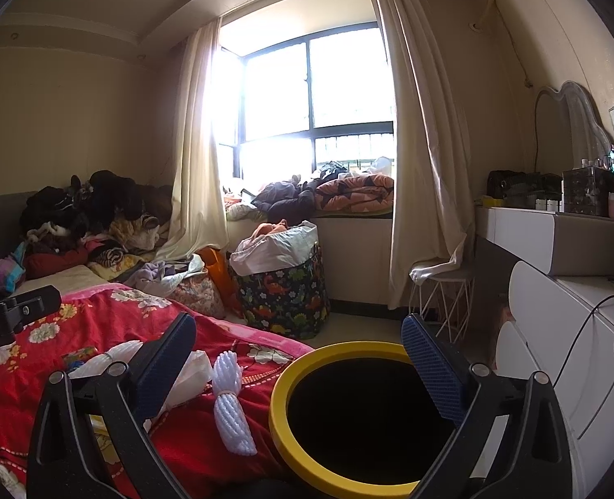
1. Depth to the yellow-rimmed bin at 301,387, please.
0.30 meters.
2. How far would I have to move to get from point 249,164 to point 231,192 in a straight line?
0.66 meters.
3. At what distance from the camera does point 261,408 appear?
0.28 meters.
